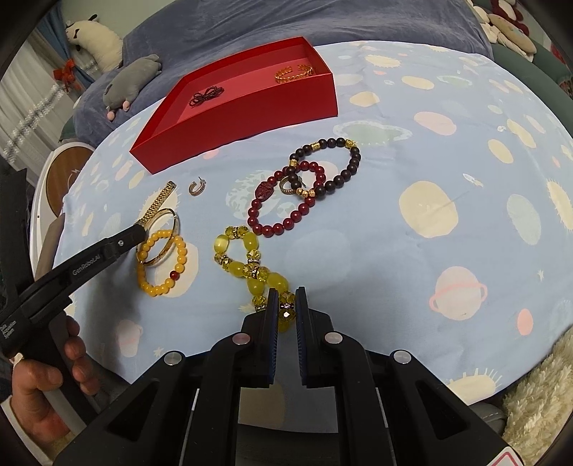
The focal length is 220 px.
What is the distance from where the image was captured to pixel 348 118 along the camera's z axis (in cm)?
19.2

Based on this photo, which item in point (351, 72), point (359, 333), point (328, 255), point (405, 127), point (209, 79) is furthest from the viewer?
point (209, 79)

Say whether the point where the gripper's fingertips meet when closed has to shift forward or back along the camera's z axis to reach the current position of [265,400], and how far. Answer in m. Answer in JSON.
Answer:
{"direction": "back", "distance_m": 0.022}

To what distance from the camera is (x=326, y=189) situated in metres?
0.157

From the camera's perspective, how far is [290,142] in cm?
19.4

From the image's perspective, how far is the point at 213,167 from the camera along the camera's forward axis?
208 mm

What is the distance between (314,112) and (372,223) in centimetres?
13.0

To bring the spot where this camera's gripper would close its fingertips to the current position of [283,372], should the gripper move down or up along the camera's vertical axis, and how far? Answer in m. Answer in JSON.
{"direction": "down", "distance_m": 0.040}

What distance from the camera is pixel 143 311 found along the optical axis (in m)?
0.157

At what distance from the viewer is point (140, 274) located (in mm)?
173

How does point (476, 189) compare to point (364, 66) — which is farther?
point (364, 66)

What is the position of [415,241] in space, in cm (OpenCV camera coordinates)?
(8.2, 0.0, 12.7)

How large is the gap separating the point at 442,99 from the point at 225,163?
0.888 ft

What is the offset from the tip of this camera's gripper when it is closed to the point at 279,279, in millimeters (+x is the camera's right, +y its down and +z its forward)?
(-6, -13, 6)

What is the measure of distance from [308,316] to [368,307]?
0.152 feet

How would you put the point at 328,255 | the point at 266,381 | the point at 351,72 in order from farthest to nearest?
1. the point at 351,72
2. the point at 328,255
3. the point at 266,381

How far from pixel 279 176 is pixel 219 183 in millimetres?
60

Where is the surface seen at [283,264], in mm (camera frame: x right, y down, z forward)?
(-3, 15, 144)

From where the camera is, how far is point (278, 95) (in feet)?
0.566

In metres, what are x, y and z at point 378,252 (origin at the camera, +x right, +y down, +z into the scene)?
(0.056, 0.007, 0.131)

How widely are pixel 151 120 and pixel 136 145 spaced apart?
0.059 metres

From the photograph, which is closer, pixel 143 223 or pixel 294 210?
pixel 294 210

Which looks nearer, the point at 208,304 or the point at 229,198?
the point at 208,304

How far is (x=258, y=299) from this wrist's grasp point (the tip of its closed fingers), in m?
0.020

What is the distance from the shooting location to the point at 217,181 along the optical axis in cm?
19.8

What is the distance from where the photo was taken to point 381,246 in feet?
0.432

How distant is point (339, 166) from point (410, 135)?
8.0 centimetres
